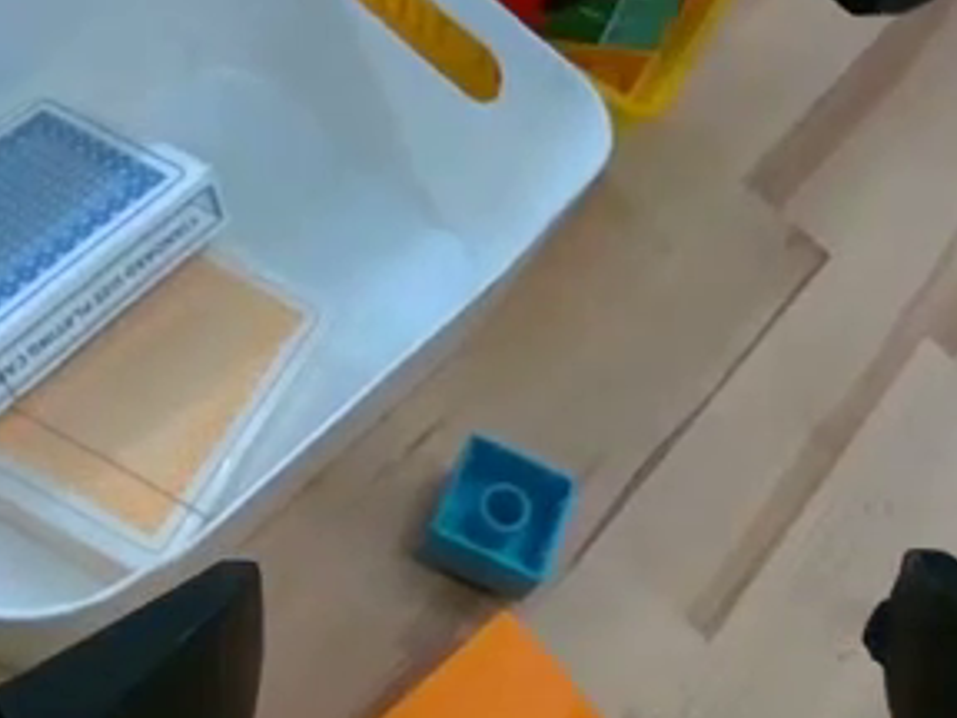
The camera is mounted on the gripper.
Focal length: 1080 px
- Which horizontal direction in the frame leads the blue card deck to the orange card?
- Right.
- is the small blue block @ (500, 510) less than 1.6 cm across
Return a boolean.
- False
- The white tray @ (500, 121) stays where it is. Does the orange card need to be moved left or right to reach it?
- Right.
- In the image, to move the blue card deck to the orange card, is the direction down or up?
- Down.
